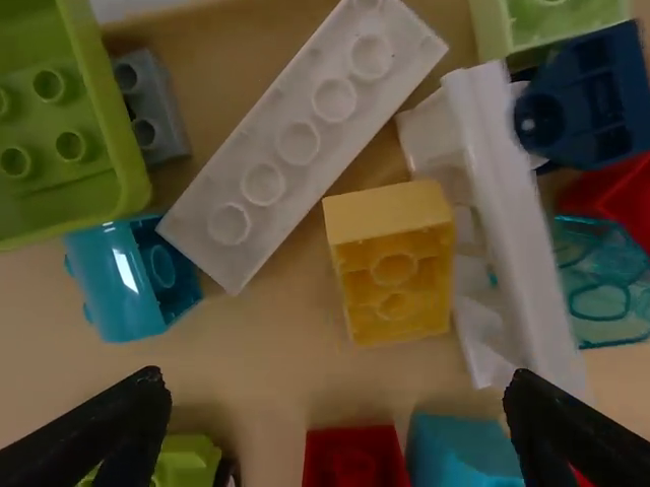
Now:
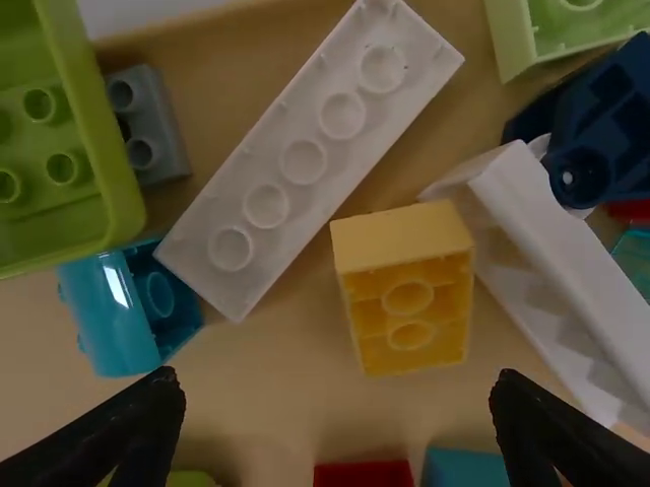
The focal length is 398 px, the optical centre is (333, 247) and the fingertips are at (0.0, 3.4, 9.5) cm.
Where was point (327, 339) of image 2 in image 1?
[319, 312]
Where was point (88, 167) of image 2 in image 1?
[96, 146]
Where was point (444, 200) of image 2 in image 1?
[429, 180]
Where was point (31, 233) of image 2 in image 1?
[40, 208]
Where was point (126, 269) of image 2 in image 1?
[132, 240]
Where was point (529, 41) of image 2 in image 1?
[507, 30]
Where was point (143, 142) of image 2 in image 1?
[147, 123]
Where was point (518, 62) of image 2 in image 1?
[497, 51]
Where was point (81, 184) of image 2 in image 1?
[89, 161]
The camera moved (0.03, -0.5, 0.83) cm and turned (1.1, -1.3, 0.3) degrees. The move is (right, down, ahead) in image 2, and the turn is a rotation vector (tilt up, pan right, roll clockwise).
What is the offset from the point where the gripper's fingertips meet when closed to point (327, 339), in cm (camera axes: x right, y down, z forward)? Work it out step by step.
In image 1: (319, 312)
Lens distortion: small
With the camera's turn undone = (319, 312) rotated by (-1.1, 1.3, -0.3) degrees = (328, 320)
Shift in y = 320 - 339 = -19 px
Pixels from centre = 320 - 247 = 73 px
Depth = (focal length * move down - pixels from centre * move ahead) / shift = (398 * (-0.5) - 73 * 0.83) / (-19) = (-199 - 60.59) / (-19) = -259.59 / (-19) = 13.7 cm
Right of the camera = (x - centre x) * depth / focal length = (327 - 333) * 13.7 / 398 = -0.2 cm
Down from the camera = (y - centre y) * depth / focal length = (339 - 247) * 13.7 / 398 = 3.2 cm
From the fingertips = (right, down, depth) - fingertips = (-0.2, 3.2, 13.7) - (0.0, 3.4, 9.5) = (-0.2, -0.2, 4.2) cm
Between the fingers? no
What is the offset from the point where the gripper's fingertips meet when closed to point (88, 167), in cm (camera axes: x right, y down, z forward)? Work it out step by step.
In image 1: (96, 146)
Lens distortion: small
With the camera's turn undone = (96, 146) rotated by (-1.1, 1.3, -0.3) degrees = (109, 157)
Shift in x = 109 - 88 = 21 px
Pixels from centre = 109 - 333 = -224 px
Depth = (focal length * move right - pixels from centre * move ahead) / shift = (398 * 0.03 - (-224) * 0.83) / 21 = (11.94 - (-185.92)) / 21 = 197.86 / 21 = 9.4 cm
Right of the camera = (x - centre x) * depth / focal length = (88 - 333) * 9.4 / 398 = -5.8 cm
Down from the camera = (y - centre y) * depth / focal length = (167 - 247) * 9.4 / 398 = -1.9 cm
From the fingertips = (right, down, depth) - fingertips = (-5.8, -1.9, 9.4) - (0.0, 3.4, 9.5) = (-5.8, -5.3, -0.1) cm
Between the fingers? no
